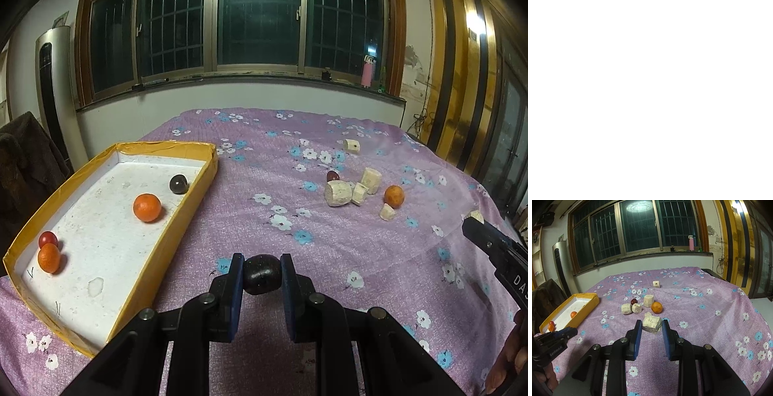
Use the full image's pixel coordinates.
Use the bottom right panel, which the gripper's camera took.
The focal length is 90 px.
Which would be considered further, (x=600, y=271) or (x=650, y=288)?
(x=600, y=271)

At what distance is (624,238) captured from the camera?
1.200 metres

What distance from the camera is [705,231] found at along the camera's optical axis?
0.853 metres

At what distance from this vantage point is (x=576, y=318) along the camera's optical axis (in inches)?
9.09

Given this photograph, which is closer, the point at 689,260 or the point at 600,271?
the point at 689,260

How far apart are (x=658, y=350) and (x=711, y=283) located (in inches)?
12.54

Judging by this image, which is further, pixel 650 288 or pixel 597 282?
pixel 597 282

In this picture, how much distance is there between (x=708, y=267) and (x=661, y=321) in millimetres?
1393

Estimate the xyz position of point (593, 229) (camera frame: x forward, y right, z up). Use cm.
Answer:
(112.8, -110.1, 134.0)

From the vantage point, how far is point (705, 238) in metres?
0.906

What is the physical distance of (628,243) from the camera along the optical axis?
4.164 feet

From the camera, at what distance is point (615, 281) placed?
551 millimetres

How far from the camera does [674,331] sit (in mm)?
94

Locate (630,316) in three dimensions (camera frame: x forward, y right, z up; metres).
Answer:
(0.262, -0.060, -0.048)

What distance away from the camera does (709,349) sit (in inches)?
2.38

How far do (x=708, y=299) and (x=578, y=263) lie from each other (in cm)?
232.9

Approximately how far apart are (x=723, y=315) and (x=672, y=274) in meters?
0.384
